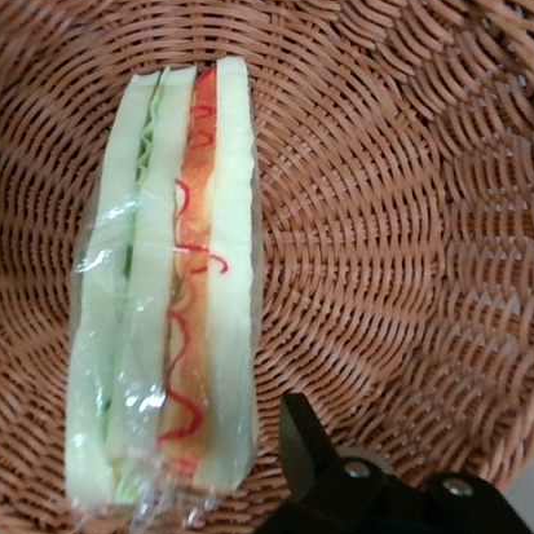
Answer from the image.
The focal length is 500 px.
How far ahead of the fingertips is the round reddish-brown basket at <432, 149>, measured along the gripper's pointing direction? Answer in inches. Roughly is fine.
2 in
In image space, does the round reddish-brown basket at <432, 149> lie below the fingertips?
No
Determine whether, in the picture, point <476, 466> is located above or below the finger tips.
Below
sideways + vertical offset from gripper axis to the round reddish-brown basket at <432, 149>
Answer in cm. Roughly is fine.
Right by 11 cm, up by 8 cm
